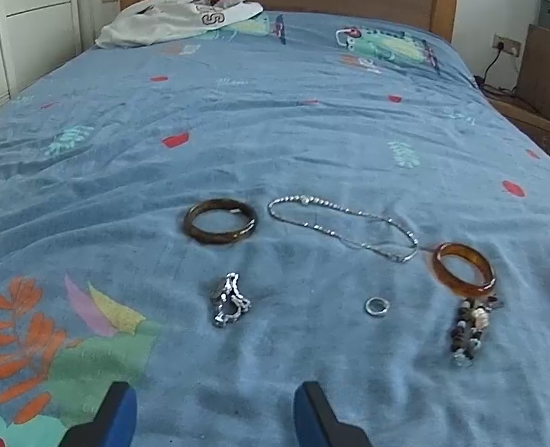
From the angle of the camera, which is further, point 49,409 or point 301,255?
point 301,255

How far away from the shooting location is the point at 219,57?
106.4 centimetres

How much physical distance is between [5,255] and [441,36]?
1935 millimetres

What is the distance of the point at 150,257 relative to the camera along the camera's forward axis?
0.36m

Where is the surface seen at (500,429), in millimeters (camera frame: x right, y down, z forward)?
(184, 148, 242)

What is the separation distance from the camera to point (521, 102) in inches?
64.65

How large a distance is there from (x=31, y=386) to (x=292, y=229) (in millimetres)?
286

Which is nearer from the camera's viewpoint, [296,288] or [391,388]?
[391,388]

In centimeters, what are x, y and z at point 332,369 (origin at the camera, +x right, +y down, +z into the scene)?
(4.5, 10.8, 28.3)

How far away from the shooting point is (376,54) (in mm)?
1290

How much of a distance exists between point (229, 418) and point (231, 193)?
0.27 meters

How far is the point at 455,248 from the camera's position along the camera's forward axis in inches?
16.01

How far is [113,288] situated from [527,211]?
0.57 meters

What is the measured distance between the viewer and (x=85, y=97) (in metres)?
0.76

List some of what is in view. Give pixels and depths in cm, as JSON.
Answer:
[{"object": "bed", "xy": [285, 124], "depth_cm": 64.5}]

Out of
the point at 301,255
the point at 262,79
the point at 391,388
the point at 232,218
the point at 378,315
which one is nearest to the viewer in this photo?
the point at 391,388

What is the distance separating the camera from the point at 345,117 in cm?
71.1

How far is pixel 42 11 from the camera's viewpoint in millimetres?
1368
